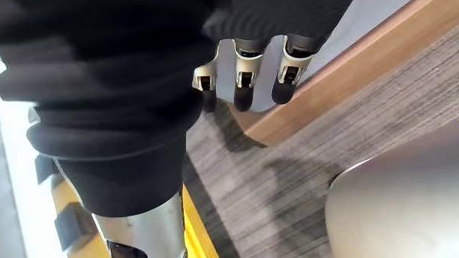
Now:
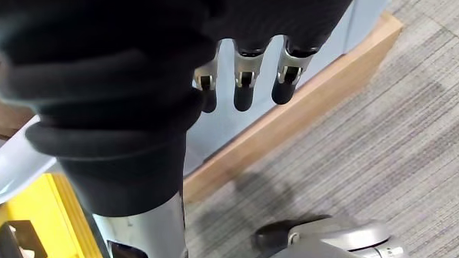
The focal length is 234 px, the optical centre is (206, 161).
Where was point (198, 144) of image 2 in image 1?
hidden
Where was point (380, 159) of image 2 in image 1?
out of view
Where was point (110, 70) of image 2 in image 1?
on the gripper
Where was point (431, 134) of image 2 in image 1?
out of view
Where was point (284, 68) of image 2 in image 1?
on the gripper
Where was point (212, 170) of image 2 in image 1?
[294, 106]
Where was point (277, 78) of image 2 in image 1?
on the gripper
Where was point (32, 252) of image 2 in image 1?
hidden
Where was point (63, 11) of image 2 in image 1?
on the gripper
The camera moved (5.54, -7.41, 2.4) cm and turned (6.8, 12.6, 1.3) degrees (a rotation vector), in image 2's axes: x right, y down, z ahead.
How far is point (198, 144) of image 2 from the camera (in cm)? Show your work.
Match in image 1: hidden, so can't triangulate
Depth by eye ≈ 36.0 cm
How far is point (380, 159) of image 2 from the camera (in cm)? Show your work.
Match in image 1: out of view, so can't triangulate
Depth by eye ≈ 53.9 cm
